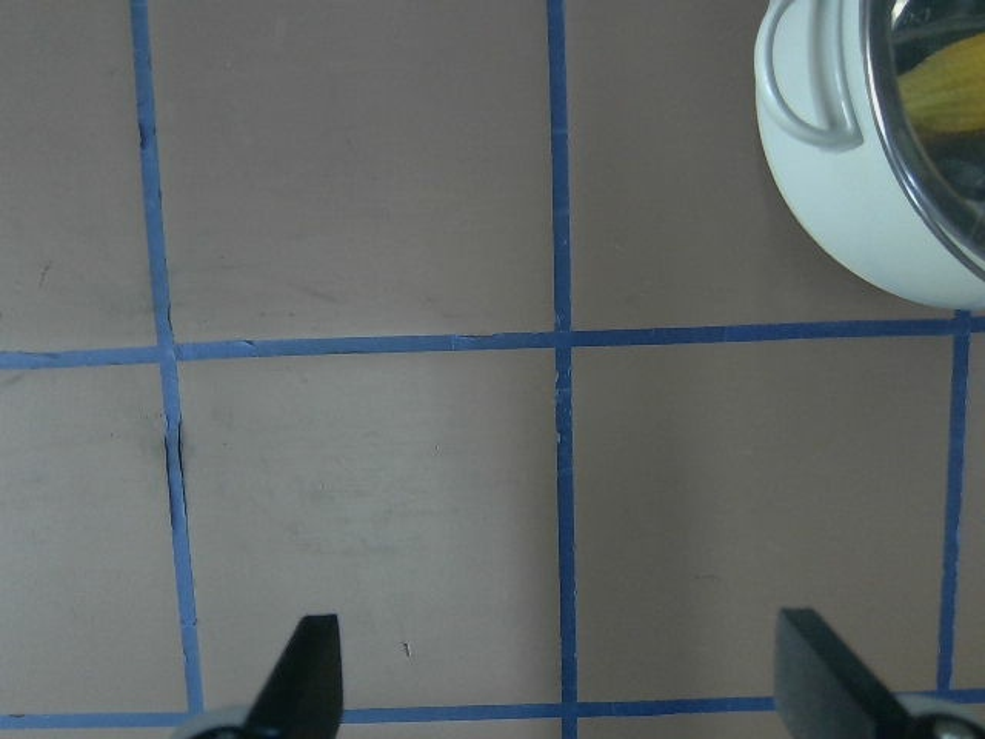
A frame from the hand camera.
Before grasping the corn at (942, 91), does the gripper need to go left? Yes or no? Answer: No.
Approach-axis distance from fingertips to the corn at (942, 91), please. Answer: ~18.5 centimeters.
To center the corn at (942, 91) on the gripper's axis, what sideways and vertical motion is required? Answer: Right: 19.4 centimeters; up: 16.9 centimeters.
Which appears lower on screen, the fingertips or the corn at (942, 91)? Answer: The fingertips.
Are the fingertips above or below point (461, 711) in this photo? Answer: Above.
